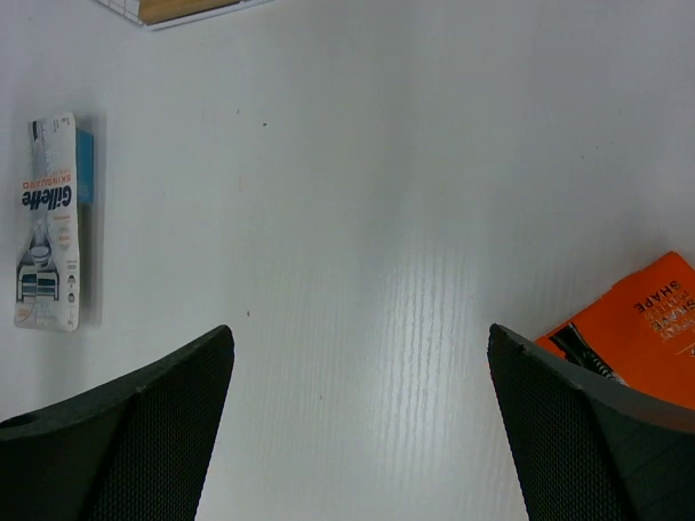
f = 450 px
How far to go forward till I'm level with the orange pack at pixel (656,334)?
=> 0.023 metres
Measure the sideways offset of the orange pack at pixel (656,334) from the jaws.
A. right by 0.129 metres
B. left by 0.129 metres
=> A.
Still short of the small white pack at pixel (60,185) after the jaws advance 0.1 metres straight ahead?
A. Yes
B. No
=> A.
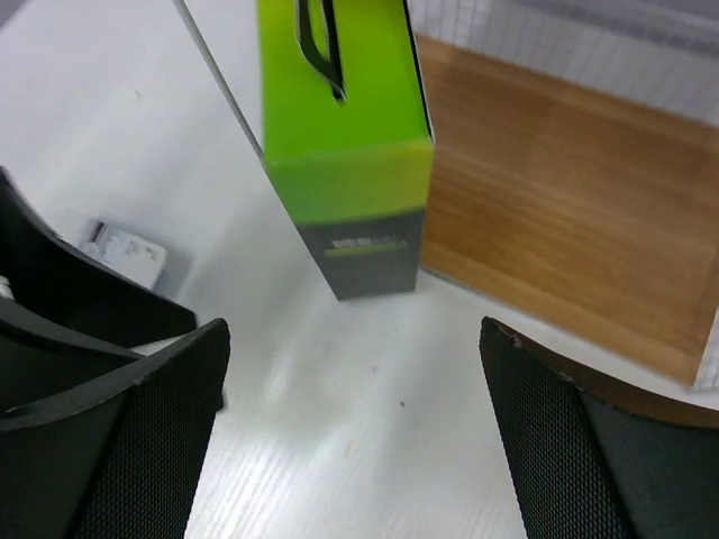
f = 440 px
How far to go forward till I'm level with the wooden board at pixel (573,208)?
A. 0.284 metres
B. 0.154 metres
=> B.
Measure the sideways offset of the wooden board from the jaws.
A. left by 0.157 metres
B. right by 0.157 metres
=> B.
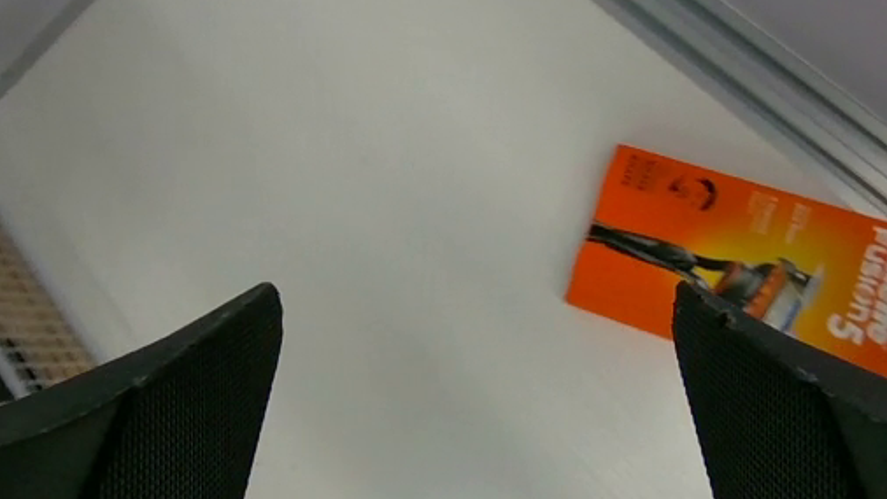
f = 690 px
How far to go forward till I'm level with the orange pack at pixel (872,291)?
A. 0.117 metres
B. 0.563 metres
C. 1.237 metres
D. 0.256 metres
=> A.
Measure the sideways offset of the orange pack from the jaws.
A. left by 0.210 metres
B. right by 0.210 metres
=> B.
